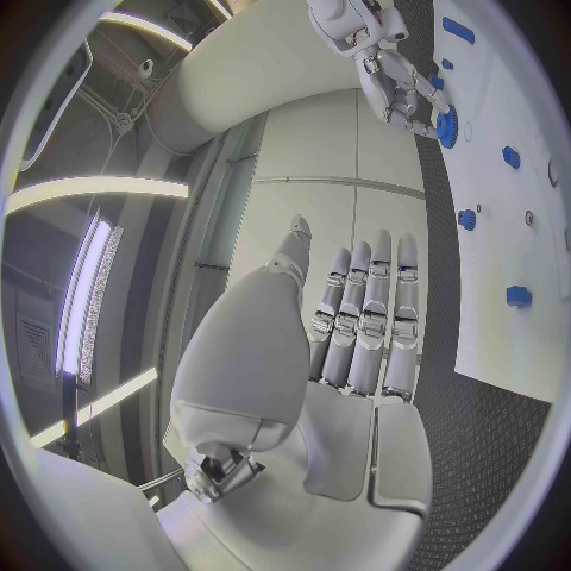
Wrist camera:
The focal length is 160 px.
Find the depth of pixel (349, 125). 3.4 ft
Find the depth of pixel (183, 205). 5.5 ft
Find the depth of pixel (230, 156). 6.7 ft
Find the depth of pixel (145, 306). 5.4 ft
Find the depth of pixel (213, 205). 6.5 ft
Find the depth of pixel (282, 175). 4.0 ft
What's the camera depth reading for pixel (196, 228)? 6.0 ft
